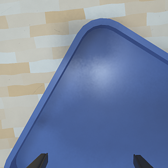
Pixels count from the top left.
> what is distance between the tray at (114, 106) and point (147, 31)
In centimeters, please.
approximately 11.1 cm
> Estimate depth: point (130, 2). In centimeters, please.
approximately 20.6 cm
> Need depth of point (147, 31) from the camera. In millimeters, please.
approximately 211 mm
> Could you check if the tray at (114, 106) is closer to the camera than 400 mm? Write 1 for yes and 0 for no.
1
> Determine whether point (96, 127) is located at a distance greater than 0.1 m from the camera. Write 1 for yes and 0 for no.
1
